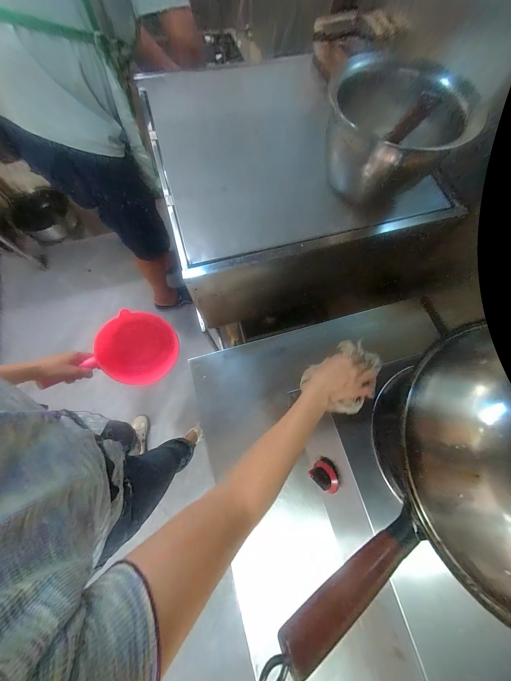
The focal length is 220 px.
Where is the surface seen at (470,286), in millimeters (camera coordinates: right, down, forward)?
(553, -139, 559)

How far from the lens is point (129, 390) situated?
1.237 metres

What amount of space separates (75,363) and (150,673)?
1.679ft

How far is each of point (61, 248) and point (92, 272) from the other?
224mm

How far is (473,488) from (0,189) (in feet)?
7.492

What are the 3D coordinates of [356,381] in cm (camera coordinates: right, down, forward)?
(18.1, 7.3, 38.8)

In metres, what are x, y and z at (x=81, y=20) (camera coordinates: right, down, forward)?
(-0.476, -0.879, 0.596)

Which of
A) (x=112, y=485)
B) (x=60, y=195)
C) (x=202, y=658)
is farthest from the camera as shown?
(x=60, y=195)

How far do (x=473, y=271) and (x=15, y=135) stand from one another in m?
1.242

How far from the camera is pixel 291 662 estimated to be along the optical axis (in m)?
0.178

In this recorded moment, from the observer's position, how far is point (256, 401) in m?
0.563

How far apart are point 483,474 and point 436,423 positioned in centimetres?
7.1

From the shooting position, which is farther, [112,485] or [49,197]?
[49,197]

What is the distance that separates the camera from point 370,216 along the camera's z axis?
1.576 feet

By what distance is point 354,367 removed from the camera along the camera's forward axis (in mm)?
391

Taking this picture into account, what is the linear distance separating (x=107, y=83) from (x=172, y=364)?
0.762 meters

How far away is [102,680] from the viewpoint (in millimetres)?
115

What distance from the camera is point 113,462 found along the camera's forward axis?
15.22 inches

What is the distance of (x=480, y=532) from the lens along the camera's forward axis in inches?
10.82

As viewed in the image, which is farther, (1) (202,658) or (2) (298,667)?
(1) (202,658)

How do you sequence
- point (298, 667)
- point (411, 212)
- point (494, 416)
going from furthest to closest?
point (411, 212), point (494, 416), point (298, 667)

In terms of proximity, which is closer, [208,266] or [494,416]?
[494,416]

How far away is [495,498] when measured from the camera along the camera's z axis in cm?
26.8
